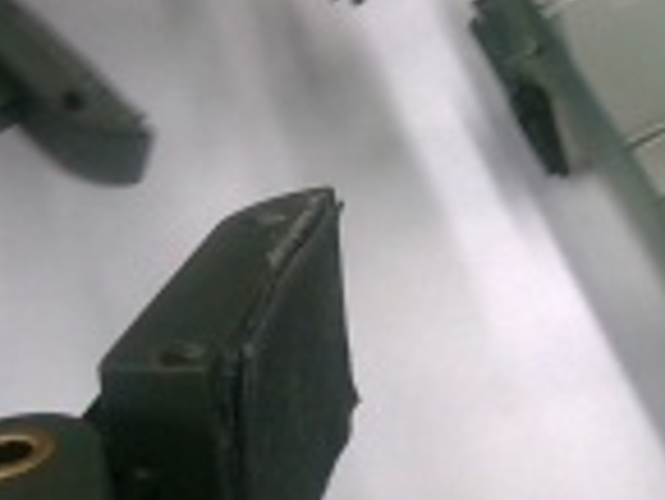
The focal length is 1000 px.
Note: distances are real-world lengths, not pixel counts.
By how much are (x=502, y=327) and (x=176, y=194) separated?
0.294ft

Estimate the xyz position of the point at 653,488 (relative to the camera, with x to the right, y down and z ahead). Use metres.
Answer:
(0.052, 0.039, 0.156)

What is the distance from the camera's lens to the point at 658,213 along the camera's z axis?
0.14 meters

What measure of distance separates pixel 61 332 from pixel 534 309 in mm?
104

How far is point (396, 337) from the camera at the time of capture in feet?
0.64

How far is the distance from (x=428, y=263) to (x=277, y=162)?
0.05 meters

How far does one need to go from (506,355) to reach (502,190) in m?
0.04

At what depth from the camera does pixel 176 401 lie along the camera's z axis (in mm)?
72

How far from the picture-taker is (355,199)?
8.60 inches

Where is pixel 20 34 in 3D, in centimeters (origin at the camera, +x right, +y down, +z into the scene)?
(-4.5, -3.2, 16.2)

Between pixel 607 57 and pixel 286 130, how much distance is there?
86 millimetres

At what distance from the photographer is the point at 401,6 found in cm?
24.9

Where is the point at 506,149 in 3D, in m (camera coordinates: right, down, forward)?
(0.037, -0.021, 0.210)

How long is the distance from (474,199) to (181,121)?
0.08 m

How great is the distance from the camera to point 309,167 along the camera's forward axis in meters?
0.23

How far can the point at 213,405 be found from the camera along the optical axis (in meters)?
0.07

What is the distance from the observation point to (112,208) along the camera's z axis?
246mm

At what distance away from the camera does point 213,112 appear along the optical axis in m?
0.25
